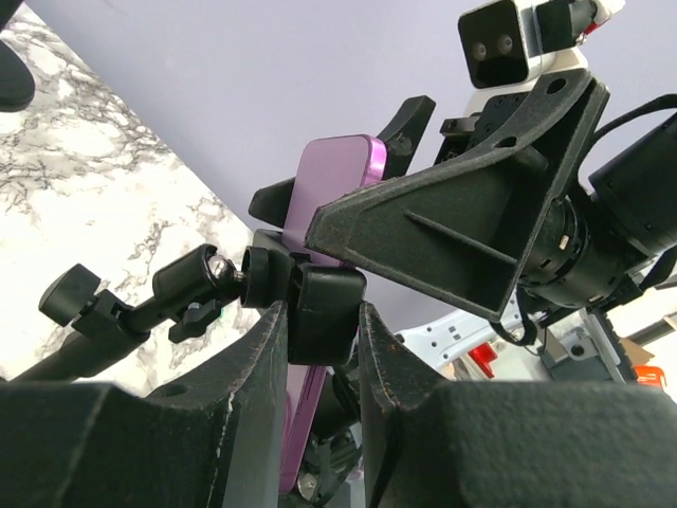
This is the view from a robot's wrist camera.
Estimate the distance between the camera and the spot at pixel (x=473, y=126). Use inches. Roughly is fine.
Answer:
9
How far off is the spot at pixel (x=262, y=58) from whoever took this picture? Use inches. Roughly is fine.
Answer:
23
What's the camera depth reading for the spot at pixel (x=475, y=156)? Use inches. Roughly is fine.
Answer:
6
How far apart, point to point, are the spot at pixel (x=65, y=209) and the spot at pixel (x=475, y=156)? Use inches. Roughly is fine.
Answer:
16
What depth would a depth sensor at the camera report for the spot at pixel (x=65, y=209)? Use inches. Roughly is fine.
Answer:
15
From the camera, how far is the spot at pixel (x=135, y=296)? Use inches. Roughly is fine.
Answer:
16
